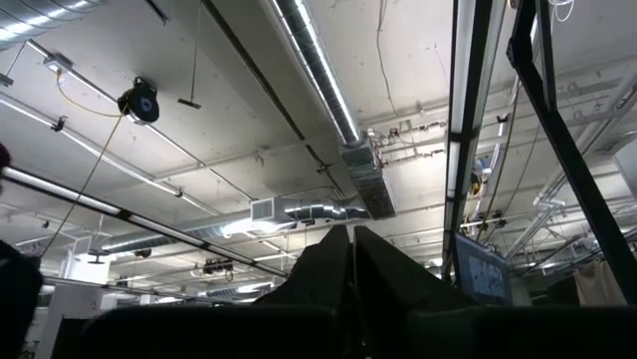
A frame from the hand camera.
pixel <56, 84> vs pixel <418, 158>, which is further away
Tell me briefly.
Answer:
Pixel <418, 158> lies farther out.
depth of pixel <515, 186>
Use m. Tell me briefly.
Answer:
3.57 meters.
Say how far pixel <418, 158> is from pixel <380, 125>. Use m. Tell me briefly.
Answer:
That's roughly 0.60 meters.
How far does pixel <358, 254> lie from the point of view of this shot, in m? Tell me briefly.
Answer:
Estimated at 0.09 meters.
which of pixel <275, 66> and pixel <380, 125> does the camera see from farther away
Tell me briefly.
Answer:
Pixel <380, 125> is farther.
